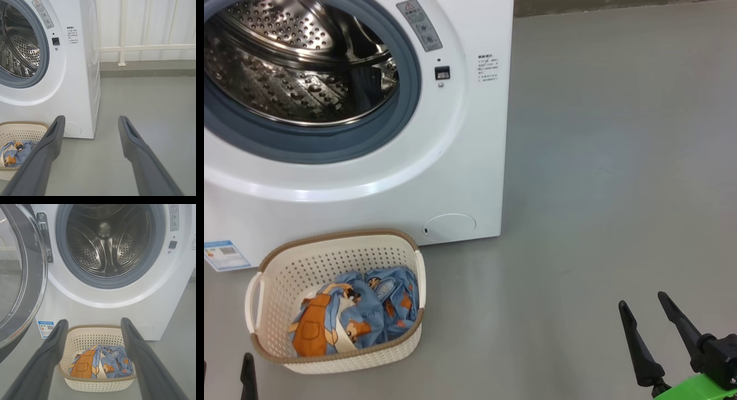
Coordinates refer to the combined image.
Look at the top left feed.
In terms of distance from the camera, by what margin does the white railing at (172,47) exceed the surface at (34,116)? (Unit: centimetres) Roughly is fine. Don't use digits. Answer: fifty-five centimetres
need distance the surface at (193,25) to the white railing at (172,47)
(Unit: centimetres) Roughly is fine. Don't use digits. Answer: twenty-one centimetres
is the surface at (124,184) behind the surface at (183,26) depth-wise Answer: nope
What distance separates the surface at (107,21) from the camera? (Unit: centimetres) Roughly is fine. Don't use digits. Answer: one hundred eight centimetres
How far away from the viewer does the surface at (193,25) sit? (Unit: centimetres) Roughly is fine. Don't use digits. Answer: one hundred six centimetres
What's the range from the camera to the surface at (117,94)? (Unit: centimetres) Roughly is fine. Don't use digits. Answer: ninety-eight centimetres
